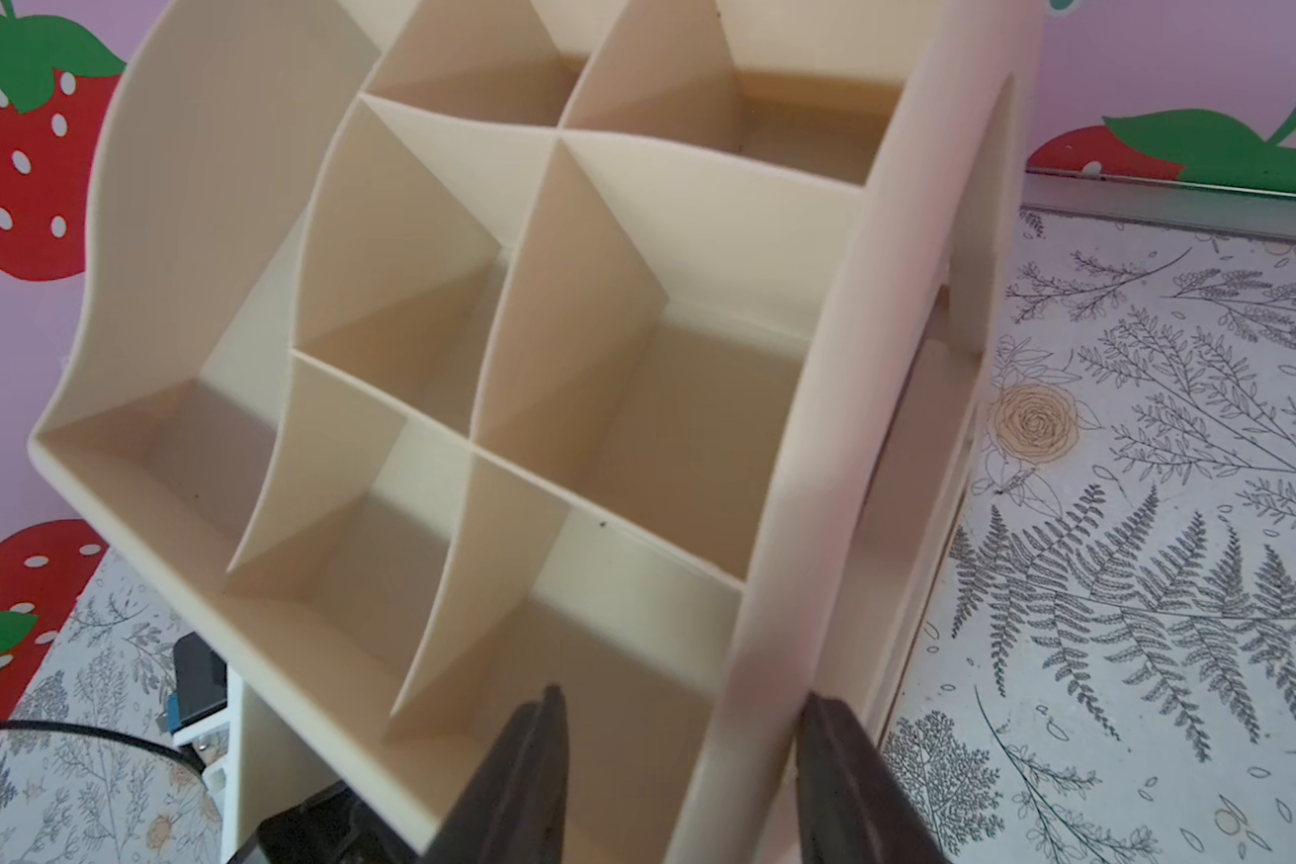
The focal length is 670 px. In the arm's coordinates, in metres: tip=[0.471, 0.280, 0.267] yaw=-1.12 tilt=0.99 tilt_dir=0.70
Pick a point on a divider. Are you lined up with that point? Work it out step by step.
Divider: pixel (684, 248)
Going straight down, the gripper lands at: (868, 743)
Gap right in the image: about 0.000 m
Gap up in the image: about 0.083 m
Image right, in the arm's axes = (cos(yaw), sin(yaw)) = (cos(-1.12), sin(-1.12)) = (0.436, -0.900)
Image up, in the arm's axes = (-sin(yaw), cos(yaw)) = (0.900, 0.436)
Move = gap right * image right + gap up * image up = 0.000 * (0.436, -0.900) + 0.083 * (0.900, 0.436) = (0.075, 0.036) m
Goal = tip + move = (0.471, 0.280) + (0.075, 0.036) = (0.546, 0.316) m
Length of the move = sqrt(0.075^2 + 0.036^2) = 0.083 m
Lined up (within 0.02 m)? 0.083 >= 0.02, so no
